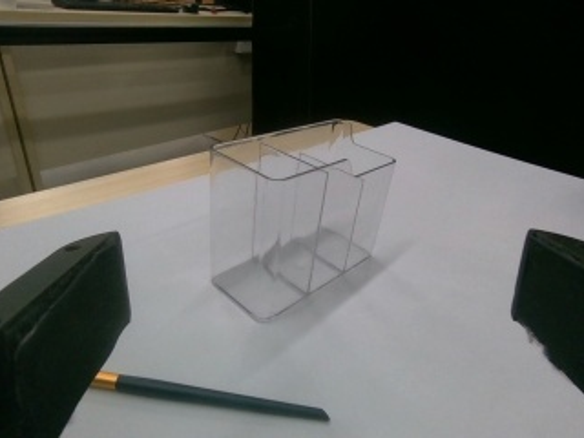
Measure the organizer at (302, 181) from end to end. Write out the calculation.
Physical span ≈ 12.3 cm
Edges: (302, 126), (302, 298)
Span in the image = 298 - 126 = 172 px
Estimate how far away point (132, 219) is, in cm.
34.6
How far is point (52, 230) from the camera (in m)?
0.320
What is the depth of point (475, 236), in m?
0.376
